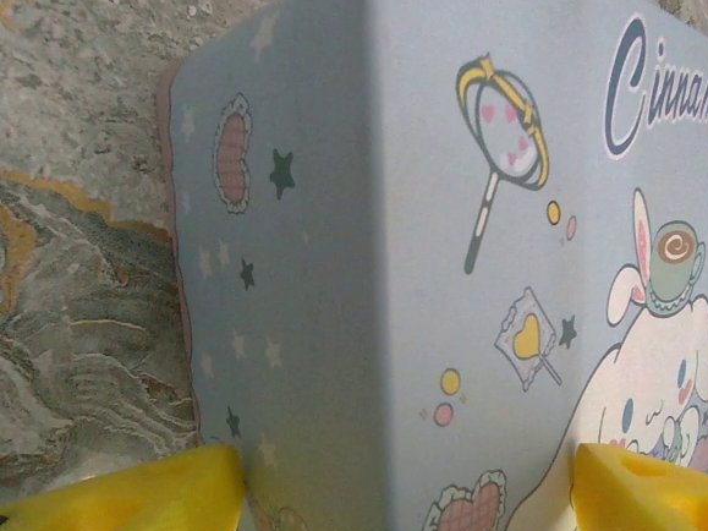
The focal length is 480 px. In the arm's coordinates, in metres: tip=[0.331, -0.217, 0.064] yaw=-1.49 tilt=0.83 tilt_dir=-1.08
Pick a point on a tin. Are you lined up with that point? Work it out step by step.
Tin: pixel (368, 242)
Spot straight below the gripper: (398, 469)
Error right in the image ≈ -0.025 m
Error up in the image ≈ 0.046 m
Image right, in the arm's axes = (cos(yaw), sin(yaw)) = (cos(-1.49), sin(-1.49)) = (0.081, -0.997)
Image up, in the arm's axes = (-sin(yaw), cos(yaw)) = (0.997, 0.081)
Move = error right · image right + error up · image up = -0.025 · (0.081, -0.997) + 0.046 · (0.997, 0.081) = (0.044, 0.029) m
New position = tip + move = (0.331, -0.217) + (0.044, 0.029) = (0.375, -0.188) m
Distance to move = √(0.044² + 0.029²) = 0.053 m
Lined up (within 0.02 m)? 0.053 ≥ 0.02, so no
